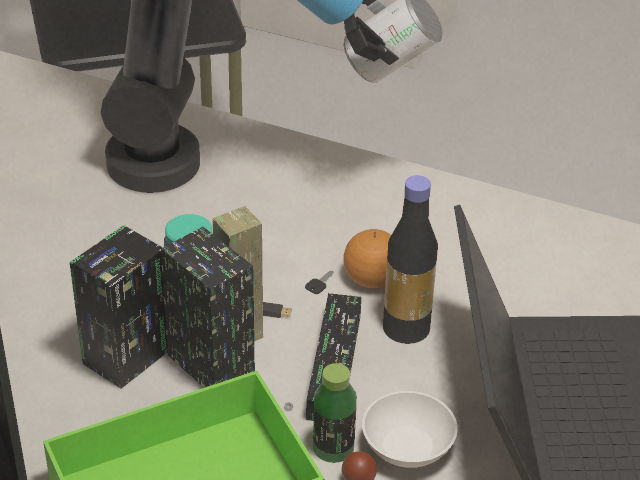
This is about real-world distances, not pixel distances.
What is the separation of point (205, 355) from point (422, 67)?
225.6cm

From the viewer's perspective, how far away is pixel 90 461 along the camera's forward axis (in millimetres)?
1591

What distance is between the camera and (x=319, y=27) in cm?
382.7

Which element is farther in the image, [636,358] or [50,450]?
[636,358]

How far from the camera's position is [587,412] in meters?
1.663

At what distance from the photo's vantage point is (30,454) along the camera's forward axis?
1614mm

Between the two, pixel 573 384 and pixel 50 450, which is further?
pixel 573 384

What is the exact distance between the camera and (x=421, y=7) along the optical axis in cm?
178.9

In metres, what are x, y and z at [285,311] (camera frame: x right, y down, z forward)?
(-0.044, 0.091, 1.793)

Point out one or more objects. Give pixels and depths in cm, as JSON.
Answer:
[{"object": "plug", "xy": [275, 310], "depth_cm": 179.0}, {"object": "key", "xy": [318, 283], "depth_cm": 184.1}]

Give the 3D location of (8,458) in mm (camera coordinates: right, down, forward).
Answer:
(-352, 247, 1596)

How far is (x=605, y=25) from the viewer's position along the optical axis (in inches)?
156.42

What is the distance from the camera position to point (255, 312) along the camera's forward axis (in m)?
1.729

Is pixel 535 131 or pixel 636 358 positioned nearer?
pixel 636 358

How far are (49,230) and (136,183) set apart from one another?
140 mm

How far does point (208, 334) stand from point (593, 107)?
88.55 inches

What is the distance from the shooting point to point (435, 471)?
1.605m

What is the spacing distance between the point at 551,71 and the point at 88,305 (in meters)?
2.385
